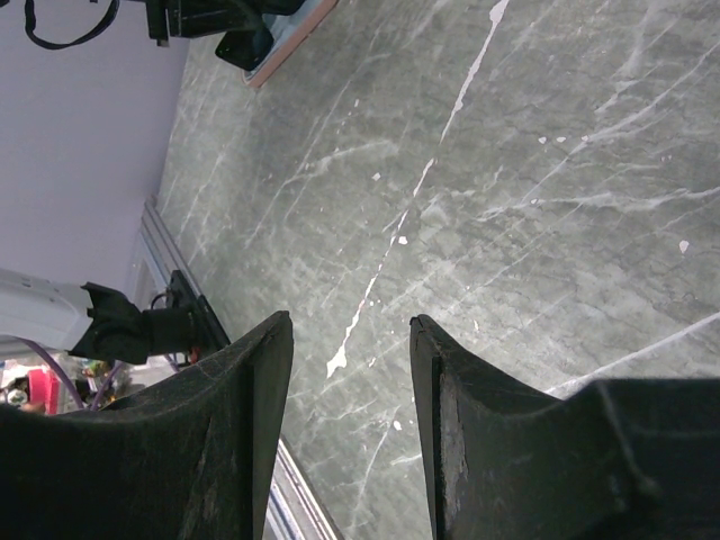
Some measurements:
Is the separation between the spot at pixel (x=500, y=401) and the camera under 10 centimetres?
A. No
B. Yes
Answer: B. Yes
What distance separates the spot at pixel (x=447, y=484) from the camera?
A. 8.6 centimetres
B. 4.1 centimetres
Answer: A. 8.6 centimetres
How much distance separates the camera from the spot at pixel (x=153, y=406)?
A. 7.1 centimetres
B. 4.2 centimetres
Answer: A. 7.1 centimetres
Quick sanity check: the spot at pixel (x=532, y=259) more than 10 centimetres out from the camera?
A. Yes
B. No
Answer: A. Yes
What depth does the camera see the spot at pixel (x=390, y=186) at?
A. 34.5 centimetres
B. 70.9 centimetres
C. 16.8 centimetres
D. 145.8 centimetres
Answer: A. 34.5 centimetres
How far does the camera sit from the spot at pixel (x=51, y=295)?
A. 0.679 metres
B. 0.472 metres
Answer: B. 0.472 metres
